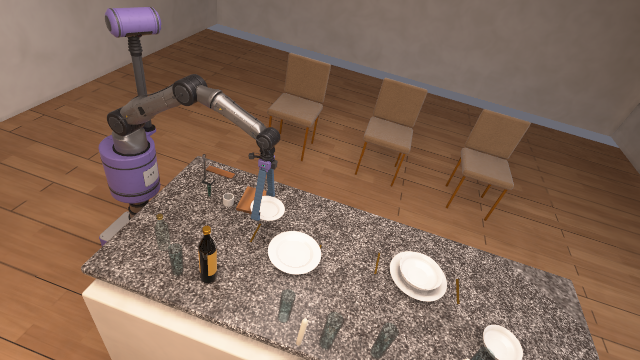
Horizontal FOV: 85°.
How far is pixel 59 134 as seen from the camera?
3572mm

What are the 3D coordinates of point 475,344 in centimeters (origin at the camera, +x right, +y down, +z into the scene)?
(72.3, 76.5, 161.6)

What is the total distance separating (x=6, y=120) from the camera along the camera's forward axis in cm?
359.1

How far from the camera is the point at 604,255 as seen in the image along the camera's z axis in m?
3.651

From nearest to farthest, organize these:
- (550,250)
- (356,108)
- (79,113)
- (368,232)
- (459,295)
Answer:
(459,295) < (368,232) < (550,250) < (79,113) < (356,108)

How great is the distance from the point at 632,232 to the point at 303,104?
13.447 ft

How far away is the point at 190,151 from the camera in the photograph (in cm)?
374.0

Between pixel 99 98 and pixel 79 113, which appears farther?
pixel 99 98

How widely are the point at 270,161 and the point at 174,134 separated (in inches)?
107.75

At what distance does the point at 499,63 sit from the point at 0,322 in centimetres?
693.9

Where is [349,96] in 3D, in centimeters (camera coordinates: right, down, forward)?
(46.5, -131.6, 547.9)

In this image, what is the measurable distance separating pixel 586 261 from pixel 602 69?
3.788 meters

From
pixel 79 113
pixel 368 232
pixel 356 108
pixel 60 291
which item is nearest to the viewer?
pixel 368 232

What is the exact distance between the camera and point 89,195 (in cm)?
303.4

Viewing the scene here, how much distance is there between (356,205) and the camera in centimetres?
355.5

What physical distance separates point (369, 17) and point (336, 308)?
5.701 metres

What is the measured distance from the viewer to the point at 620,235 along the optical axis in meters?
3.968

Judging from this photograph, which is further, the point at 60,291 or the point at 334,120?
the point at 334,120

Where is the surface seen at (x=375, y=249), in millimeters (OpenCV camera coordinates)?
(312, 390, 1951)

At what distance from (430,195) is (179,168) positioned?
2703 mm

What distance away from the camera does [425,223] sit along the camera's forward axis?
3.534 meters

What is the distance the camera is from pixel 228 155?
3.804 meters

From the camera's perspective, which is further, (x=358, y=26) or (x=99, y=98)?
(x=358, y=26)
